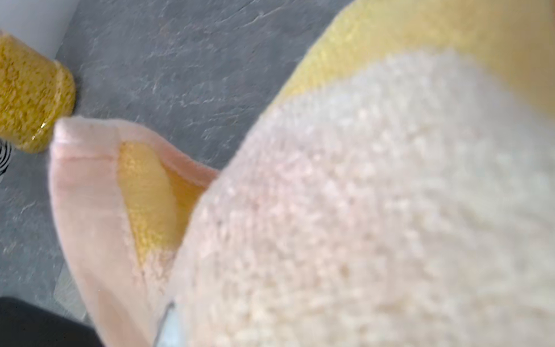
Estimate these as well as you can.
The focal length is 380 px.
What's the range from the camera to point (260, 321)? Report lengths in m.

The depth is 0.052 m.

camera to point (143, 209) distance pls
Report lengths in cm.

Approximately 8.5 cm.

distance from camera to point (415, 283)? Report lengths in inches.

Close to 2.0 in.

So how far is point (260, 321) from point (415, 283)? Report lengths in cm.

The distance is about 2.0 cm.

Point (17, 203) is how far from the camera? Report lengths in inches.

Looks like 20.8 in.

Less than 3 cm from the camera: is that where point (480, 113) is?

nope

